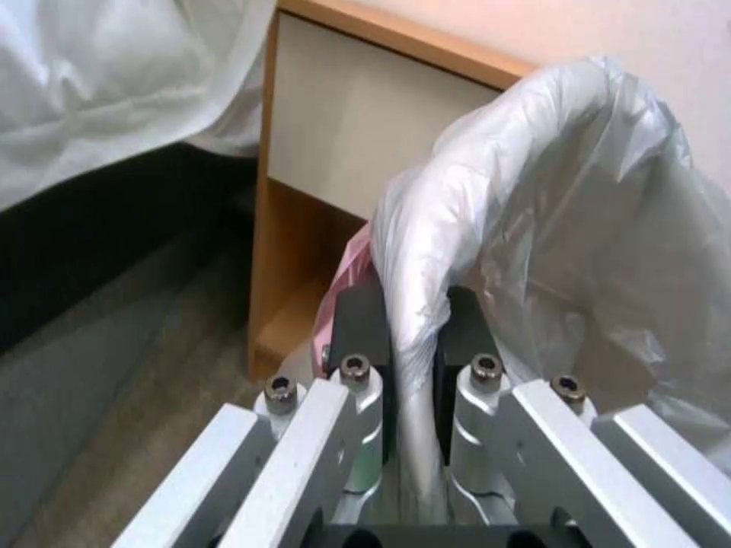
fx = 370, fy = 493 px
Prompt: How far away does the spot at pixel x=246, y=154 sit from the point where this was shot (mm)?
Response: 514 millimeters, roughly.

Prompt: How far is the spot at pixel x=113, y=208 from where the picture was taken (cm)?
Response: 39.1 centimeters, roughly.

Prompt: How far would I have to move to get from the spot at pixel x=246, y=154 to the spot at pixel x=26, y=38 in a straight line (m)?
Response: Roughly 0.302 meters.

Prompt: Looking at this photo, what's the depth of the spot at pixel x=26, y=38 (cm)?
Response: Estimated at 21.5 centimeters.

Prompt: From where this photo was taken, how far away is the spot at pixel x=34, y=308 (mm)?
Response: The depth is 341 millimeters.

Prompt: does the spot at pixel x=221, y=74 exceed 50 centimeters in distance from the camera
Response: No

